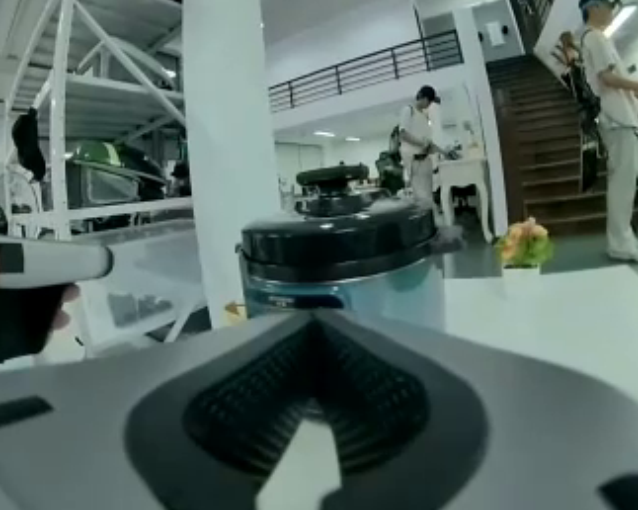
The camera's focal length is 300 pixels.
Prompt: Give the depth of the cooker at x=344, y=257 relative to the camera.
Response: Roughly 0.282 m from the viewpoint.

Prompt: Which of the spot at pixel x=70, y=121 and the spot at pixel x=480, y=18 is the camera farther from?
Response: The spot at pixel x=480, y=18 is farther.

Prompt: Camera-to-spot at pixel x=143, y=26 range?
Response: I'd say 0.979 m.

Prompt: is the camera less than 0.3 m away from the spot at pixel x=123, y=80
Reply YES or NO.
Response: NO

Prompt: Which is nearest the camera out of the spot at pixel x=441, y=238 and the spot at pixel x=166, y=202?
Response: Pretty sure it's the spot at pixel x=441, y=238.

